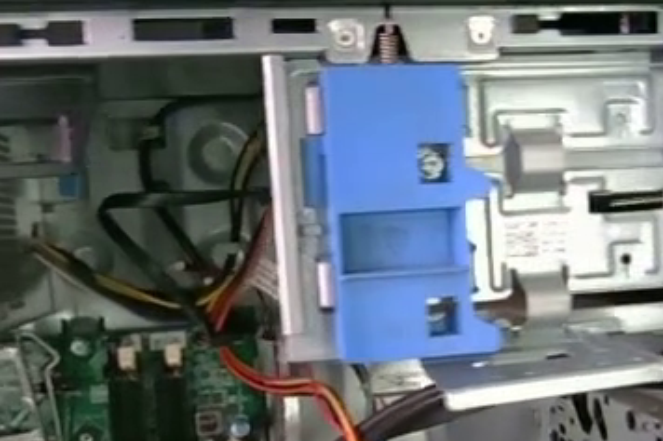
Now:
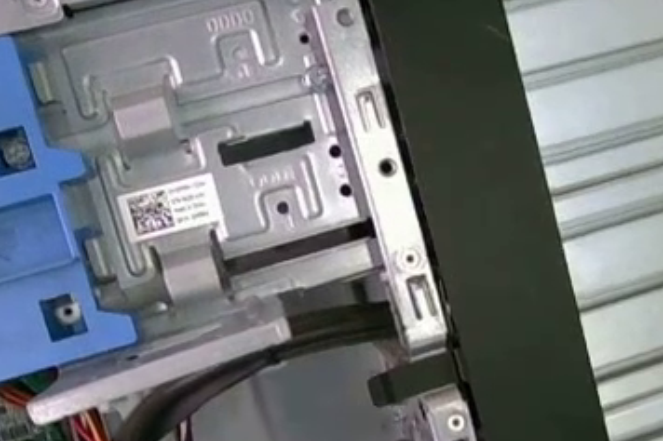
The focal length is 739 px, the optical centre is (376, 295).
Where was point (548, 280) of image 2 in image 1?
out of view
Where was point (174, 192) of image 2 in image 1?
[544, 226]
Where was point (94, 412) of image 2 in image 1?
[338, 398]
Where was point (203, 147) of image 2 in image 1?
[574, 192]
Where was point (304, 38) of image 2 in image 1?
out of view
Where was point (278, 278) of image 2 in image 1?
[608, 319]
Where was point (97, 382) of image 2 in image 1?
[503, 383]
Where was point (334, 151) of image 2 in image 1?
out of view
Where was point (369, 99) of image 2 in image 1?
out of view
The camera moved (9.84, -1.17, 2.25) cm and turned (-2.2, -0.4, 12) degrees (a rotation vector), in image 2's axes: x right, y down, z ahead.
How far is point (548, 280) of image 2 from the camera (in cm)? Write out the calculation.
Match in image 1: out of view, so can't triangulate
Depth by eye: about 20.2 cm
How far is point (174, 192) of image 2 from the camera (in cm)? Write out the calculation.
Match in image 1: (544, 226)
Lens distortion: small
Corrected for the turn = (544, 226) rotated by (2.2, 0.4, -12) degrees = (529, 163)
Shift in x = 529 - 174 = 355 px
Pixels from centre = 529 - 376 = 153 px
Depth = (focal length * move right - pixels from centre * move ahead) / shift = (739 * 9.84 - 153 * 2.25) / 355 = (7271.76 - 344.25) / 355 = 6927.51 / 355 = 19.5 cm
